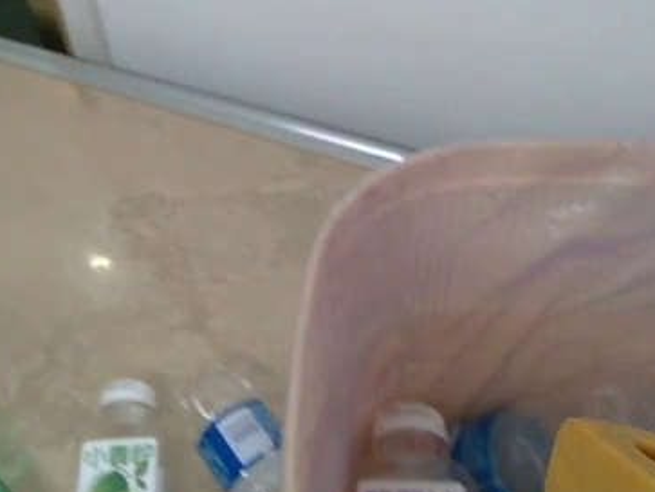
Operator: What's the z-distance of the spot at pixel column 471, row 204 from the camera?
Robot: Roughly 32.2 centimetres.
Operator: How far from the spot at pixel column 614, row 87 is the spot at pixel column 188, row 145?
Robot: Roughly 41.0 centimetres.
Operator: Looking at this photo, what's the depth of the spot at pixel column 614, row 87?
Robot: Roughly 65.7 centimetres.
Operator: Distance between the spot at pixel column 554, row 327 and the spot at pixel column 587, row 54 please
Robot: Roughly 35.2 centimetres.
Operator: Let me know the depth of the spot at pixel column 587, row 54.
Robot: Roughly 64.5 centimetres.
Operator: which of the spot at pixel column 215, row 89 and the spot at pixel column 554, row 327 does the camera see from farther away
Robot: The spot at pixel column 215, row 89.
Operator: Could you estimate how far the spot at pixel column 551, row 63 is from the camera?
Robot: Roughly 66.5 centimetres.
